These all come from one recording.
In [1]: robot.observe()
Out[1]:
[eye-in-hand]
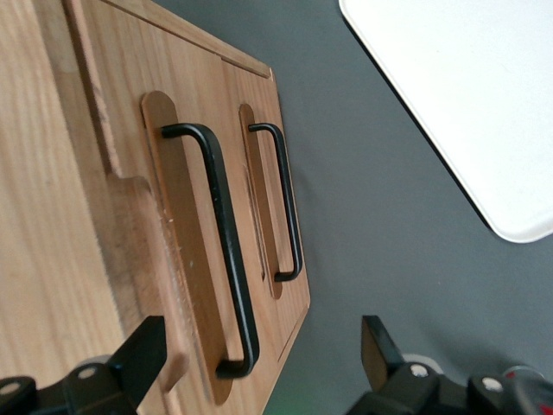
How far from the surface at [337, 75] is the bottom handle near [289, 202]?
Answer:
18.8cm or so.
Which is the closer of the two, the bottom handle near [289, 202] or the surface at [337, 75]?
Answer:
Closer: the bottom handle near [289, 202]
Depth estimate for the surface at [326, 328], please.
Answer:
Approximately 51.7cm.
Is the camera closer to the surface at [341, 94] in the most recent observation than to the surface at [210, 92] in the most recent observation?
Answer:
no
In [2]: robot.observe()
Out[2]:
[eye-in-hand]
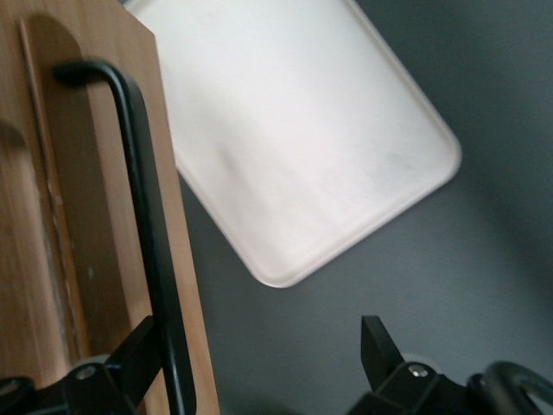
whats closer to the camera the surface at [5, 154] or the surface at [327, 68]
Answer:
The surface at [5, 154] sits closer.
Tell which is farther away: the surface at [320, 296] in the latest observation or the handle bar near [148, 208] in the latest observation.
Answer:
The surface at [320, 296] in the latest observation is farther.
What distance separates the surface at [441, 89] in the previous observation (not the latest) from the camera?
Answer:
Maybe 39.3cm.
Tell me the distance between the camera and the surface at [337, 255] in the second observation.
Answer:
That's 39.5cm.
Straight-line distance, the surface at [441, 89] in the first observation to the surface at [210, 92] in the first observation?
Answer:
I get 28.1cm.
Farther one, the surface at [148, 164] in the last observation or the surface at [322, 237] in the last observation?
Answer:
The surface at [322, 237] in the last observation, I'd say.
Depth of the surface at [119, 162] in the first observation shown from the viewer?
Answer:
Approximately 16.5cm.
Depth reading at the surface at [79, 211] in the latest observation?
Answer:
Approximately 14.1cm.
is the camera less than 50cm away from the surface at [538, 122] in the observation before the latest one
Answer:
yes
